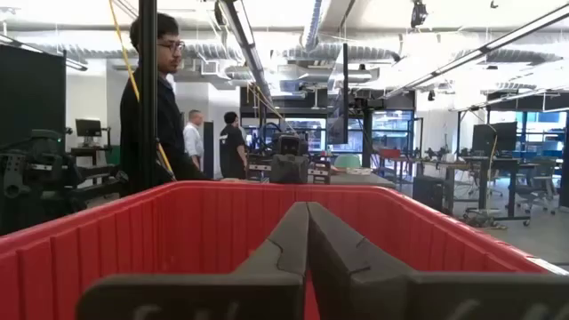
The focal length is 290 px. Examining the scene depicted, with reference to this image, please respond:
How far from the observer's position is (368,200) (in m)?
0.571

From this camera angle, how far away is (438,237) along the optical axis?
34.6cm

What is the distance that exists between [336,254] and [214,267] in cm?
58.9

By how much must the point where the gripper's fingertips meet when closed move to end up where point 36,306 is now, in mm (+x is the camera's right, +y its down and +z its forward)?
(-225, 108, 141)

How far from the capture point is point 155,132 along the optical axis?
760mm

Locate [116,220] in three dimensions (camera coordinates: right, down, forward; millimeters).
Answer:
(-219, 79, 379)

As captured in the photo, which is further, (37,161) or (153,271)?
(37,161)

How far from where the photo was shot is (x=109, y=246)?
1.200 feet

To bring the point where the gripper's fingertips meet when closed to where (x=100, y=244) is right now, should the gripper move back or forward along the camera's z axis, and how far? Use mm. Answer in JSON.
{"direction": "forward", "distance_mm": 237}

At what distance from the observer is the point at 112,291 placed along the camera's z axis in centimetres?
3.4

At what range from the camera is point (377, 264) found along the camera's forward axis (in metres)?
0.062

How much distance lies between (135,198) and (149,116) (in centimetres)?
37.8

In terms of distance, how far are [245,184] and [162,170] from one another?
1.005 feet

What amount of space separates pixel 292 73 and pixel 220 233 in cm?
506.5

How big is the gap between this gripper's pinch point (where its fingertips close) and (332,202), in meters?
0.484

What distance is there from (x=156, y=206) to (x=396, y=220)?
407 mm

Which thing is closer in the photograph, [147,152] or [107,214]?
[107,214]

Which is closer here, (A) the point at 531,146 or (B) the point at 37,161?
(B) the point at 37,161

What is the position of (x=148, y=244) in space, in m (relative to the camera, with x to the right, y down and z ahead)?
(-0.214, 0.134, 0.459)

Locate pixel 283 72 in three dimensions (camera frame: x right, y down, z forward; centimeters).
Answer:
(3.0, -164.8, 533.8)

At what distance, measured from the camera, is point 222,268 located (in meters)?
0.601

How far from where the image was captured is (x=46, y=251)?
264mm

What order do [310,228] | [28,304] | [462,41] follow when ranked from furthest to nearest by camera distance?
[462,41]
[28,304]
[310,228]

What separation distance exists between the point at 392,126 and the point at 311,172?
4.971 meters

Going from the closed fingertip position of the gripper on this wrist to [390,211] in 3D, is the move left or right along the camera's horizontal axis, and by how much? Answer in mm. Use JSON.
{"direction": "right", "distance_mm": 185}

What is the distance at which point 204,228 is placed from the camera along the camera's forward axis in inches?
23.72

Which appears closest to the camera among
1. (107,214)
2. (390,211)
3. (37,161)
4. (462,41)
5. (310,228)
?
(310,228)
